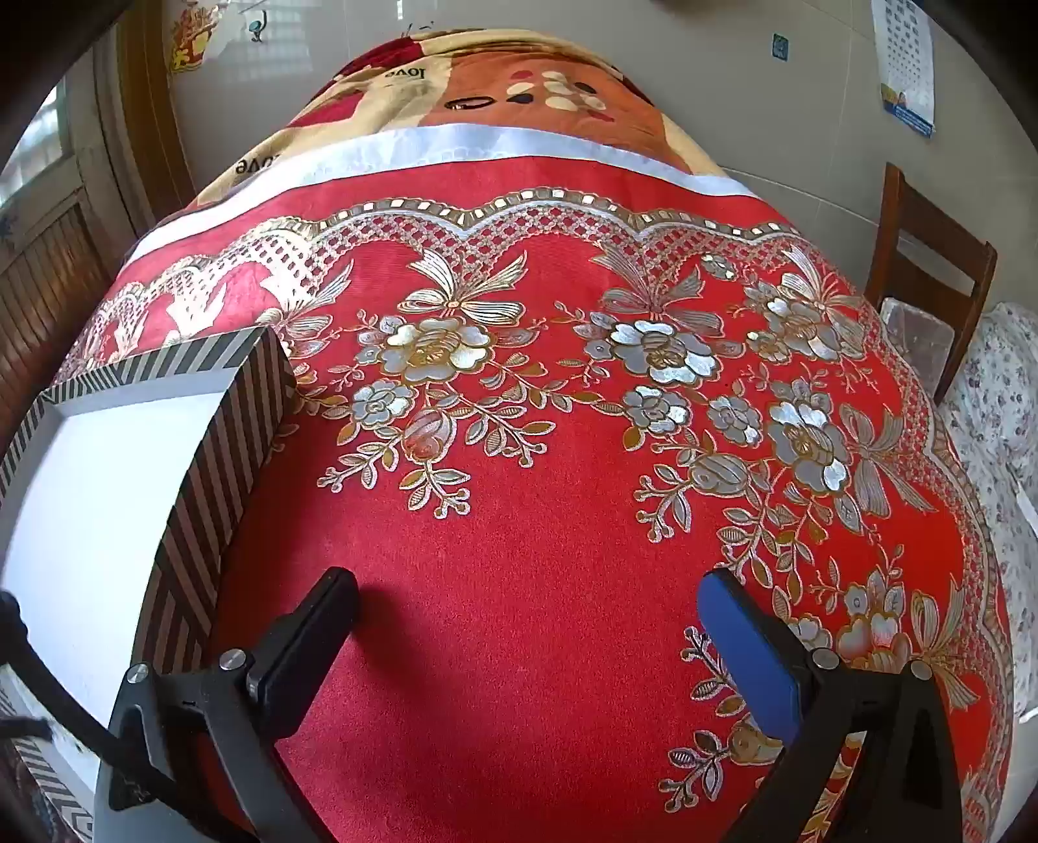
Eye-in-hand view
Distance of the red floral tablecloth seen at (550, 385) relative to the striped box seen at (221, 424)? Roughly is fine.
0.13 meters
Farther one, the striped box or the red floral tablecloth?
the red floral tablecloth
